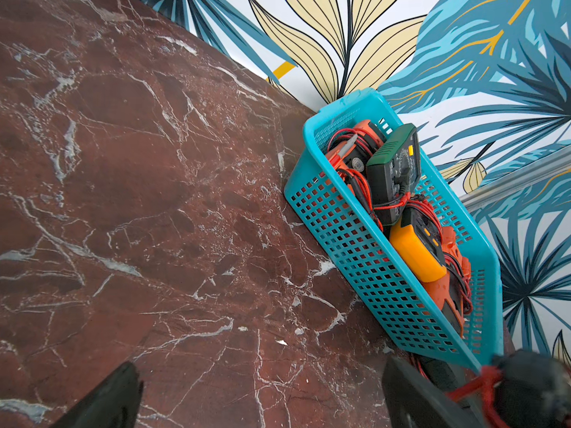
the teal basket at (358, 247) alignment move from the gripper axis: 11.7 centimetres right, 7.4 centimetres down.
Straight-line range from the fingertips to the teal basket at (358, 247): 24.7 centimetres.
